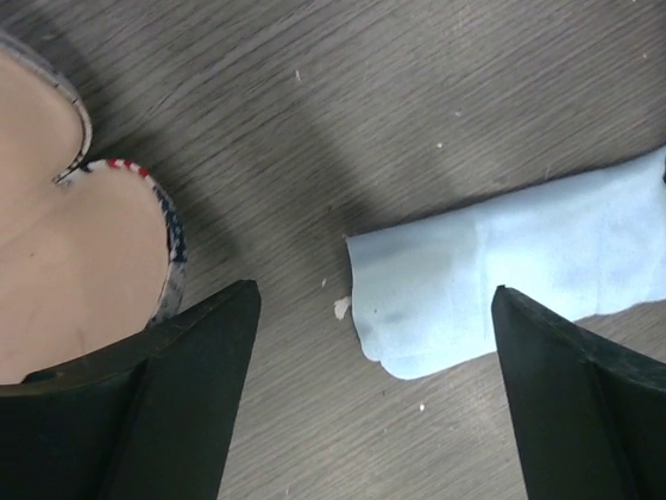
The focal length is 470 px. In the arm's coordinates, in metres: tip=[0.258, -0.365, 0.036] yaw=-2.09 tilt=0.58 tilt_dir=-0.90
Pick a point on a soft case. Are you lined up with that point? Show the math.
Soft case: at (71, 250)
Going straight down, the gripper lands at: (362, 270)
Offset right in the picture ≈ -0.089 m
Offset up in the picture ≈ 0.016 m
Picture right, in the arm's axes = (cos(yaw), sin(yaw)) = (cos(-2.09), sin(-2.09)) = (-0.496, -0.868)
Picture up, in the arm's axes = (-sin(yaw), cos(yaw)) = (0.868, -0.496)
Move = offset right × picture right + offset up × picture up = -0.089 × (-0.496, -0.868) + 0.016 × (0.868, -0.496) = (0.058, 0.069) m
Goal = tip + move = (0.258, -0.365) + (0.058, 0.069) = (0.316, -0.296) m
Distance to move = √(0.058² + 0.069²) = 0.090 m
Lined up (within 0.02 m)? 0.090 ≥ 0.02, so no
